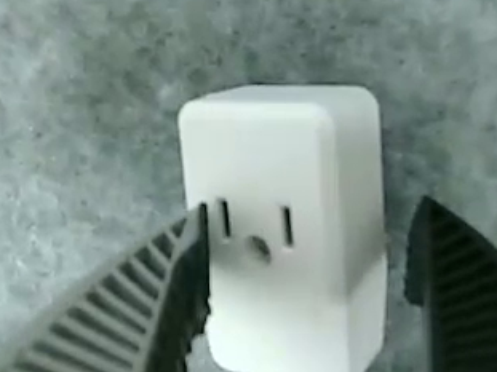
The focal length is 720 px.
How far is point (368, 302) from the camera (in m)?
0.121
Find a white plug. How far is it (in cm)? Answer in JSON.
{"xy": [280, 158], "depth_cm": 11.2}
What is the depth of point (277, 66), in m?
0.135
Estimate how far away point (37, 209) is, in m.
0.151
